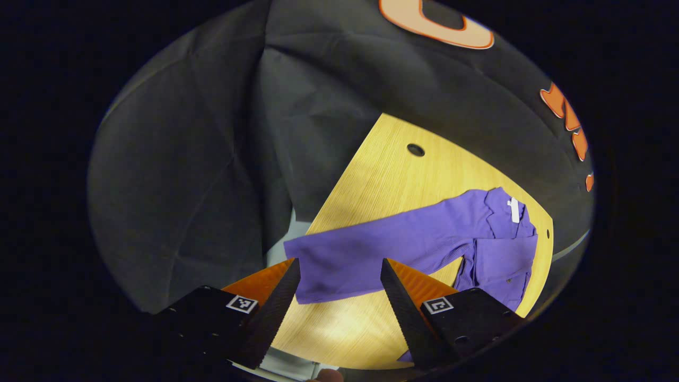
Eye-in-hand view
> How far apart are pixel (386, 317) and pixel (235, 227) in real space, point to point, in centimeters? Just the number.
52.9
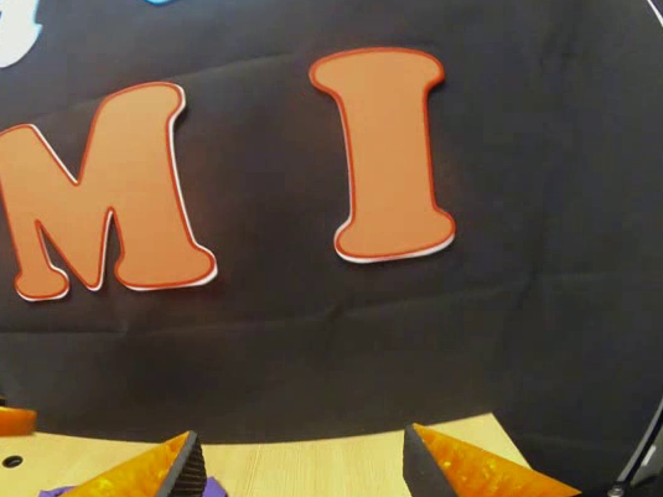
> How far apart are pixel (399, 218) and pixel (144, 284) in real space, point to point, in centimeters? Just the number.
35.4
